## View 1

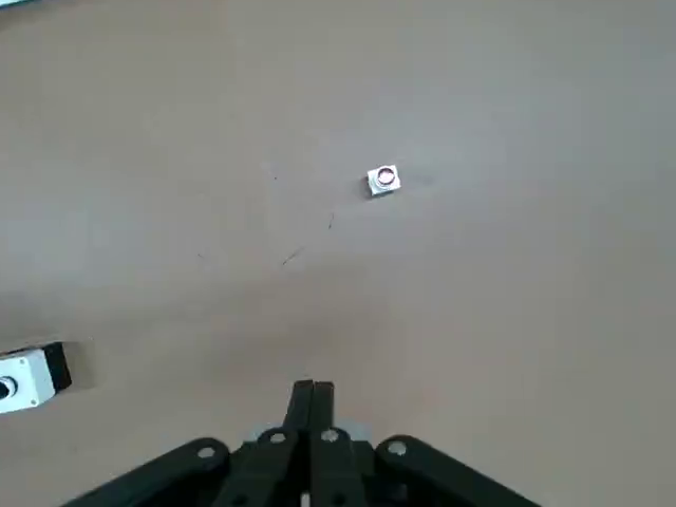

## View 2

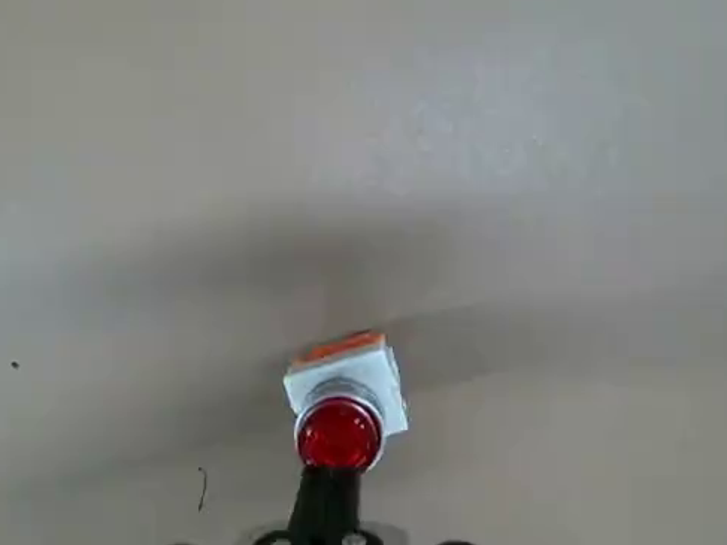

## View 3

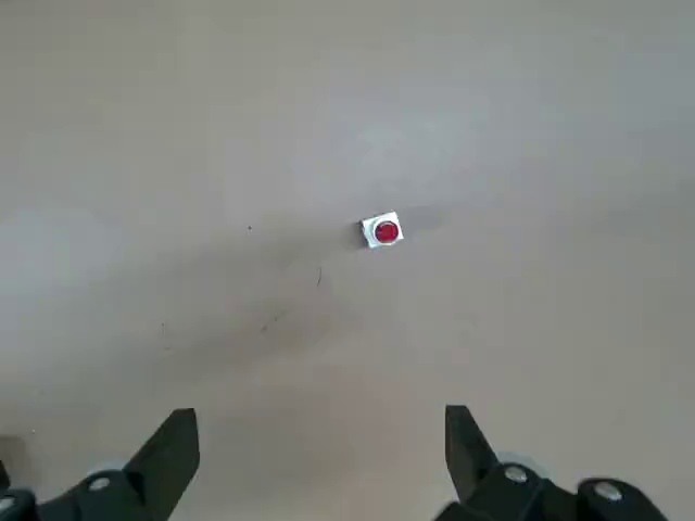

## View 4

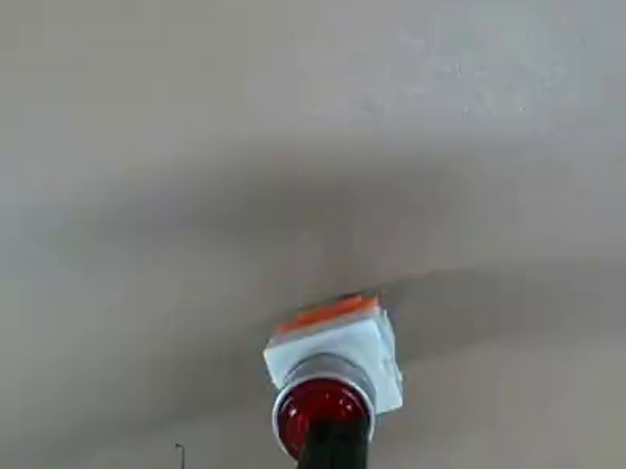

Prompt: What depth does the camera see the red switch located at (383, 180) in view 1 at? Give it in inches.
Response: 20.1

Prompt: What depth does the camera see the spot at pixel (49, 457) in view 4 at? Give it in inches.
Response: 10.2

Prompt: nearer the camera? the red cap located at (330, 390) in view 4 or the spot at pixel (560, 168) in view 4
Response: red cap located at (330, 390) in view 4

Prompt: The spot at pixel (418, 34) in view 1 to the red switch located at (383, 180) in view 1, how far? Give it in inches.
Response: 8.1

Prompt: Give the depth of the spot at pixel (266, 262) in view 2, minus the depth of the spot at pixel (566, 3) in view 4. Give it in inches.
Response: 1.4

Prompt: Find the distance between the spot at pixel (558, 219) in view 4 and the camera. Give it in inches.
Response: 8.5

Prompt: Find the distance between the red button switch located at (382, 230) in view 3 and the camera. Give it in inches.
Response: 17.3

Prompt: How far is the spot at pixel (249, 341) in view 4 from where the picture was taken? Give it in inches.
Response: 9.4

